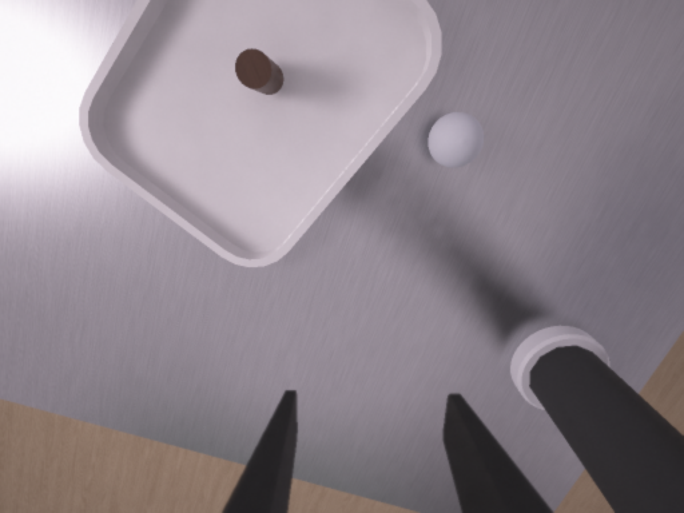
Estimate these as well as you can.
<question>Which side of the fingers is the ball on, and how far over? Report lengths in cm. Format: JSON Use signs: + is right.</question>
<answer>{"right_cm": 7.6}</answer>
<question>Which side of the fingers is the surface at (613, 143) on, and how far over? Report lengths in cm. Format: JSON Use signs: + is right.</question>
<answer>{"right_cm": 22.2}</answer>
<question>Which side of the fingers is the tray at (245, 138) on, and how far over? Report lengths in cm. Format: JSON Count right as positive.</question>
<answer>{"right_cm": -9.2}</answer>
<question>Which side of the fingers is the surface at (166, 368) on, and how far over? Report lengths in cm. Format: JSON Use signs: + is right.</question>
<answer>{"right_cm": -19.5}</answer>
<question>Which side of the fingers is the cylinder on, and how far over? Report lengths in cm. Format: JSON Count right as positive.</question>
<answer>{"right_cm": -6.7}</answer>
<question>Say the depth of the ball. Report lengths in cm. Format: JSON</question>
<answer>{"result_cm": 28.7}</answer>
